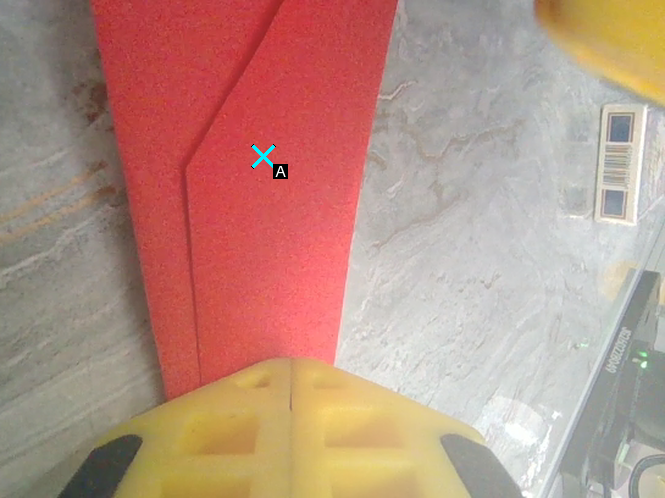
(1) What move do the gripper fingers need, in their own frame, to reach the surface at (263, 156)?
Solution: Left: 4mm, up: 44mm and forward: 7mm
